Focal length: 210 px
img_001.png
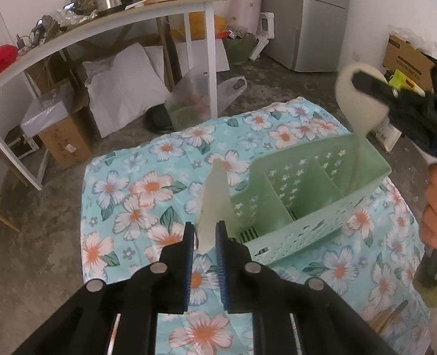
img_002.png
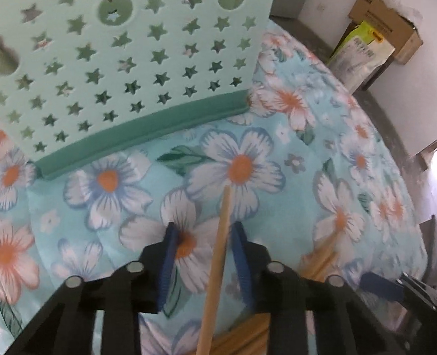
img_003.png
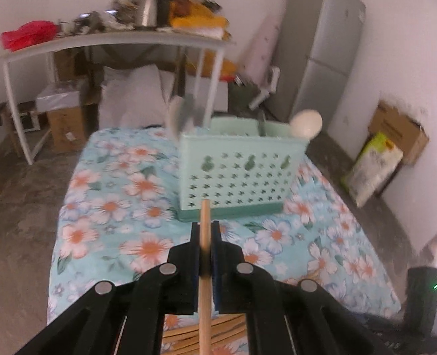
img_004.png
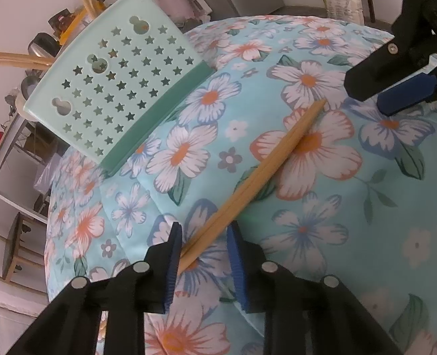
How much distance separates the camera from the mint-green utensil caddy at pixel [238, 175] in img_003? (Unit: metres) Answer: 0.276m.
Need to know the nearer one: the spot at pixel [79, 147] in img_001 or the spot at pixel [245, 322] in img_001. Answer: The spot at pixel [245, 322] in img_001.
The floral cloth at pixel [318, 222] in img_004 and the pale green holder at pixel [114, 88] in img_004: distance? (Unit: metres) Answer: 0.211m.
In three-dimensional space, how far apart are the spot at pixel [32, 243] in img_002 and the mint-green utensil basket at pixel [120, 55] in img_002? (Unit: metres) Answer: 0.132m.
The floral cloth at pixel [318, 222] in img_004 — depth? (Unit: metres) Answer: 0.091m.
